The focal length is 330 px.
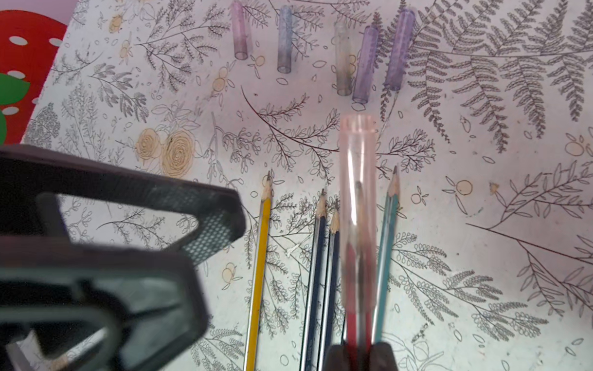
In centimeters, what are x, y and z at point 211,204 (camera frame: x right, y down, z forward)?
(-2.6, 0.6, 11.3)

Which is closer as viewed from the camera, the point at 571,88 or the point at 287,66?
the point at 571,88

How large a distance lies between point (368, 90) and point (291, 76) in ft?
0.216

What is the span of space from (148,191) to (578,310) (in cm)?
18.5

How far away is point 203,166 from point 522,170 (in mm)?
227

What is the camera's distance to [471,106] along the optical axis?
0.564ft

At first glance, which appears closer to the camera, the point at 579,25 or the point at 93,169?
the point at 93,169

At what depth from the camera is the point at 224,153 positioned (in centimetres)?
26.9

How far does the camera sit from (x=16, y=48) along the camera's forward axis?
461mm

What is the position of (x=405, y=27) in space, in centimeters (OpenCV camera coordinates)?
(6.8, -9.1, 19.2)

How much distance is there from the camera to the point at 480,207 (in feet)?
0.534

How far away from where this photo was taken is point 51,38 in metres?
0.477

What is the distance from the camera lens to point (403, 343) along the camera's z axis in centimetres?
17.6

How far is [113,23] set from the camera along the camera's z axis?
0.379m

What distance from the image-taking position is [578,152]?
14.1 centimetres

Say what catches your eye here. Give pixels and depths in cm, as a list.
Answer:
- bare pencils [320, 257]: 20.7 cm
- red pencil [354, 329]: 9.4 cm
- flowered table [554, 19]: 15.4 cm

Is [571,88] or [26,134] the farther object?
[26,134]

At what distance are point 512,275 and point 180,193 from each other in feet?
0.508
